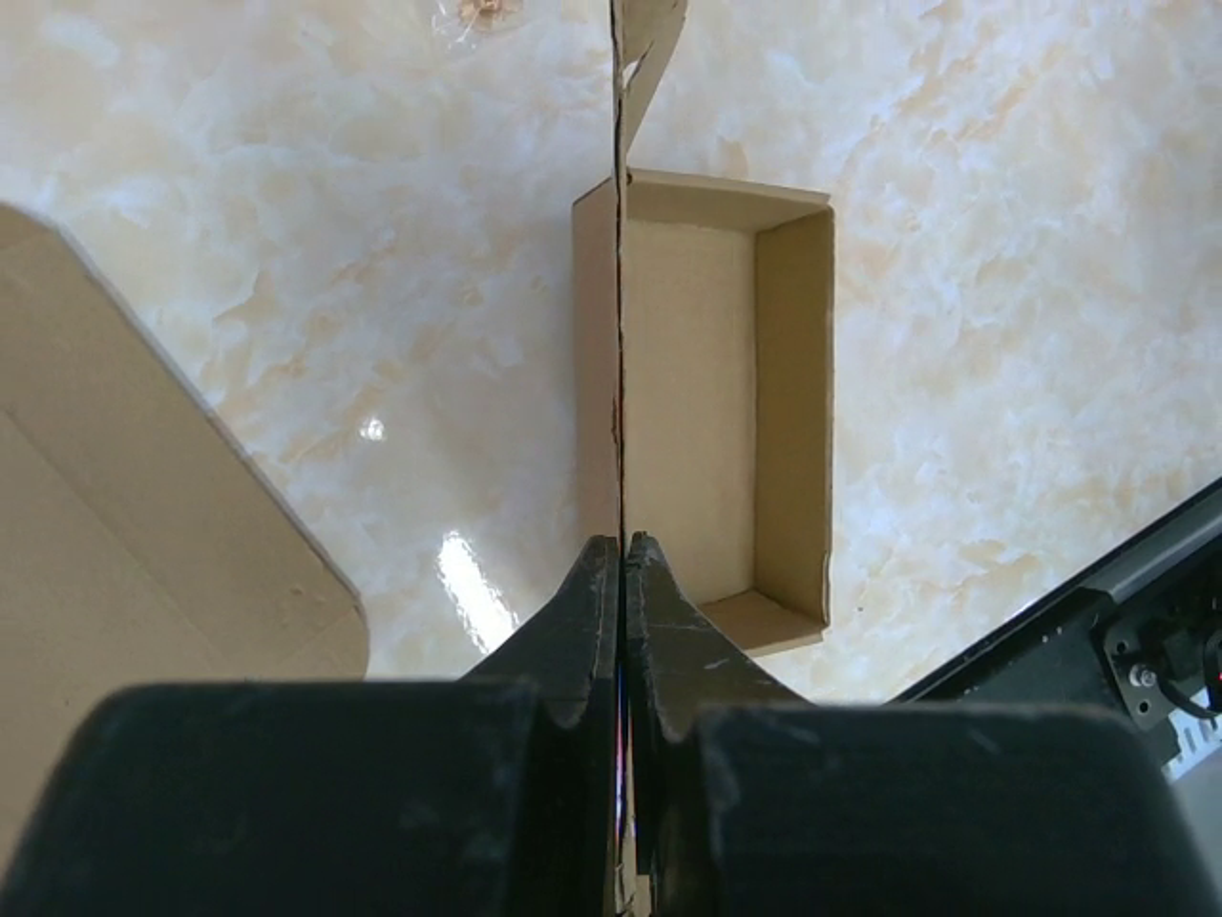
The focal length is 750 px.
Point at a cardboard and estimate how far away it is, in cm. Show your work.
Pixel: (701, 291)
Edges: (575, 327), (831, 327)
Span in the image = 831 - 575 = 256 px
Actual span ≈ 10.6 cm
Depth = focal length × actual span / span in the image = 750 × 10.6 / 256 = 31.1 cm
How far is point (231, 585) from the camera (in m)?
0.290
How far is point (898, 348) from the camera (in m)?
0.369
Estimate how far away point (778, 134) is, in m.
0.343
